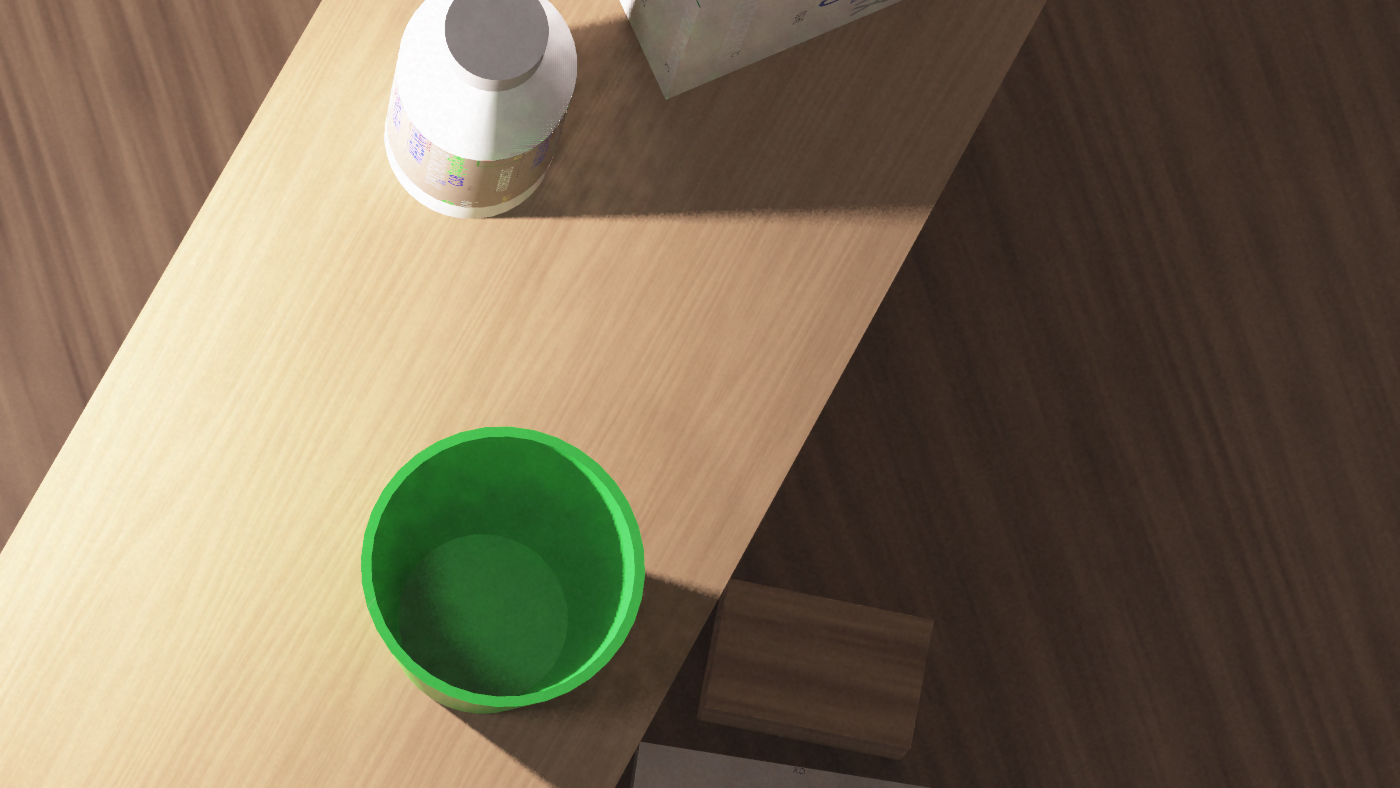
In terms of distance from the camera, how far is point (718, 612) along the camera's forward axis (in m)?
2.26

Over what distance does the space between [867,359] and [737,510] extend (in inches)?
19.19

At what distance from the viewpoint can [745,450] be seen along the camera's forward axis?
1.82 metres

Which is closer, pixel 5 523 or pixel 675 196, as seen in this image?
pixel 675 196

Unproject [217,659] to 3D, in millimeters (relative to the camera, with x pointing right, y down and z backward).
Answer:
(-145, 80, -1793)

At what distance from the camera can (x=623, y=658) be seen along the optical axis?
1.80 meters

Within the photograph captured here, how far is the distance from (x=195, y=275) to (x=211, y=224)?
0.02 meters

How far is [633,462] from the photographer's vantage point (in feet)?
5.96

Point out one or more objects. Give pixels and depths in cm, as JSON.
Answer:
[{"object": "bottle", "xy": [479, 103], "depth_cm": 172.8}]

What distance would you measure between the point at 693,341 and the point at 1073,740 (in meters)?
0.50

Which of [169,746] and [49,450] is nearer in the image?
[169,746]

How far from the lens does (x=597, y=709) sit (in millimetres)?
1801

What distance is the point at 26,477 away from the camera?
2.26m

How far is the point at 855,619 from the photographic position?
2.25 m

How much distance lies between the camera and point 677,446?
71.65 inches

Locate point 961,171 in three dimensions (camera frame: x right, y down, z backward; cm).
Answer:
(10.1, -8.6, -231.9)

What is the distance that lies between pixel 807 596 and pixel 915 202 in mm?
426
